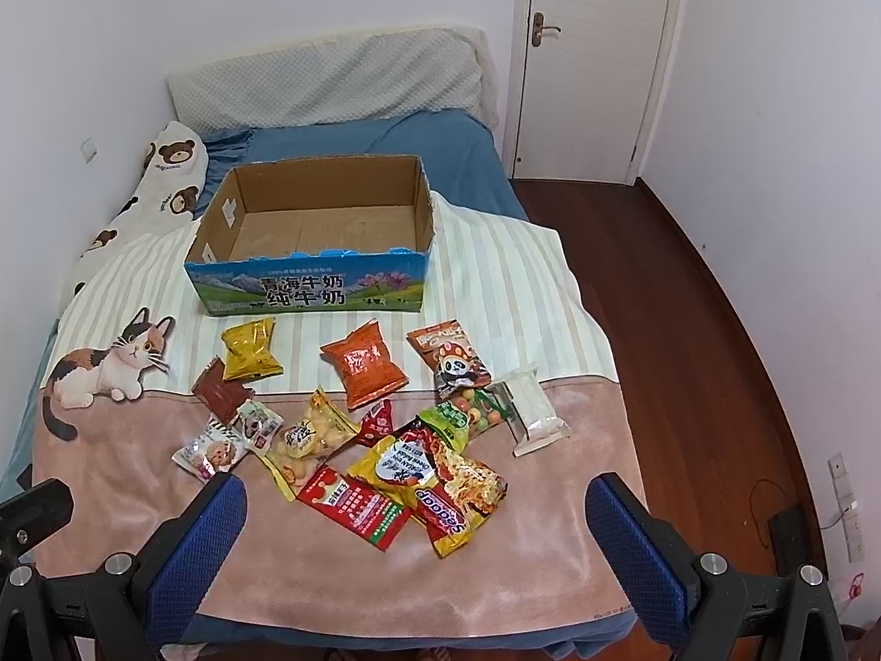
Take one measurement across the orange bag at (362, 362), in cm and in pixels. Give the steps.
Actual size ≈ 10.0 cm
Edges: (347, 335), (381, 398)
Size in pixels = sqrt((381 - 347)^2 + (398 - 335)^2) = 72 px
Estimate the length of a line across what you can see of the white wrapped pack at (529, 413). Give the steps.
Actual size ≈ 11.4 cm
Edges: (512, 371), (544, 447)
Size in pixels = sqrt((544 - 512)^2 + (447 - 371)^2) = 82 px
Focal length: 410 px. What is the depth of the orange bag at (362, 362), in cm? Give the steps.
Distance = focal length * actual size / size in pixels = 410 * 10.0 / 72 = 56.9 cm
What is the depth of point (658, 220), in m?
2.14
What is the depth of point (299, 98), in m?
1.82
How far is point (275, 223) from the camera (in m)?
0.71
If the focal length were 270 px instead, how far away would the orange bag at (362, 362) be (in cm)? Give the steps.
Distance = focal length * actual size / size in pixels = 270 * 10.0 / 72 = 37.5 cm
